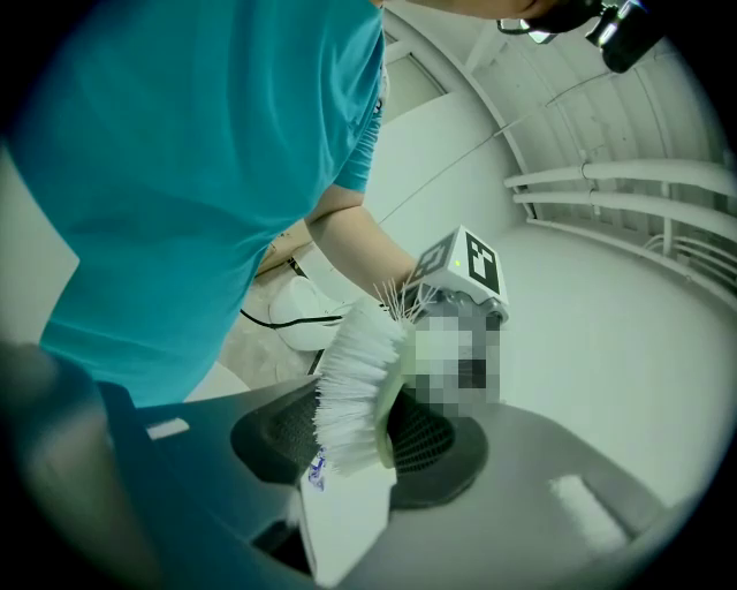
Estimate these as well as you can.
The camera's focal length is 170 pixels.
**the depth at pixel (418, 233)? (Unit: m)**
About 1.659 meters.

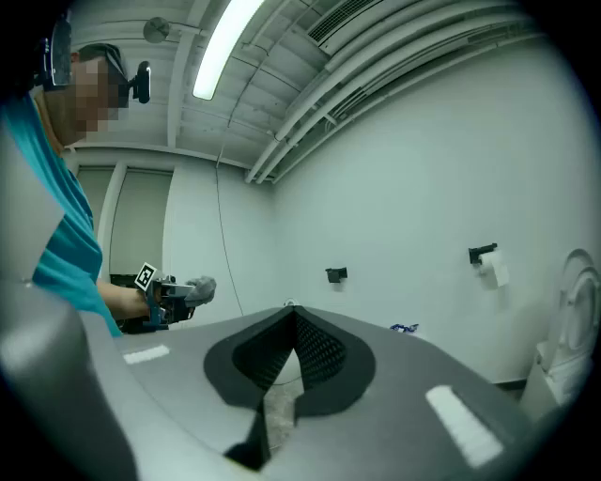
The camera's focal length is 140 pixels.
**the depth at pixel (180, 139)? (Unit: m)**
About 1.318 meters.

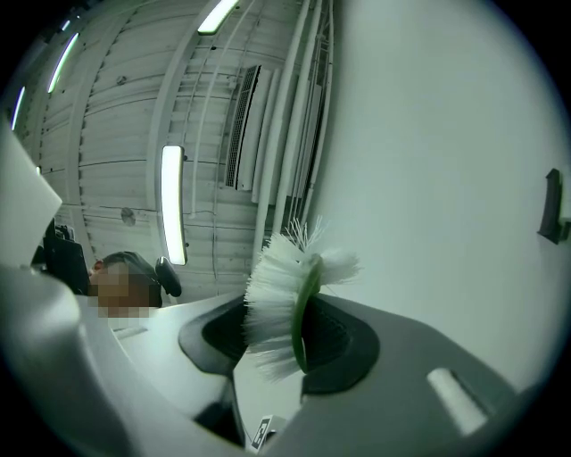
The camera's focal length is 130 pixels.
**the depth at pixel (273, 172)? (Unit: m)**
About 1.175 meters.

